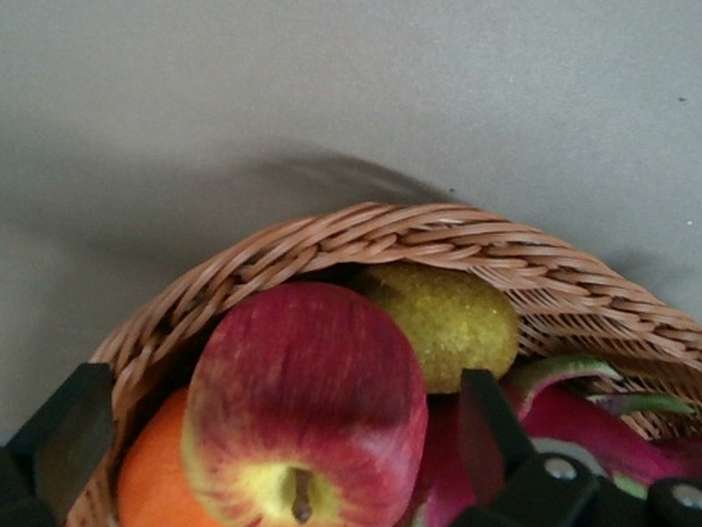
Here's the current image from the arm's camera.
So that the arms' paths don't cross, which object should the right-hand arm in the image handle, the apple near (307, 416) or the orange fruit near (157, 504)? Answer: The apple.
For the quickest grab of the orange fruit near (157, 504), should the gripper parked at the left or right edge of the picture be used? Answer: Left.
